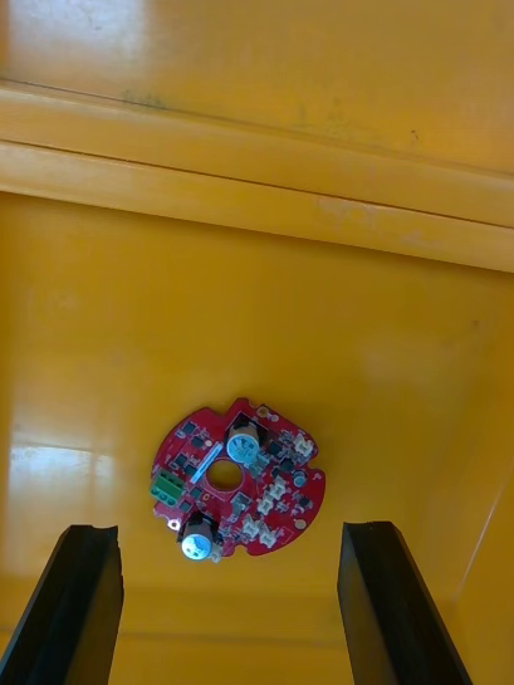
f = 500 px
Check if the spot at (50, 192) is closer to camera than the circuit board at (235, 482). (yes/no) Yes
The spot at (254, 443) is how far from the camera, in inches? Roughly 9.7 in from the viewpoint.
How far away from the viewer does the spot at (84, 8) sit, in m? Estimated at 0.183 m.
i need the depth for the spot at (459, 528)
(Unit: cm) It's about 31.1 cm away.
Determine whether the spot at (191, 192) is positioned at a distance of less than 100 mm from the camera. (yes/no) No
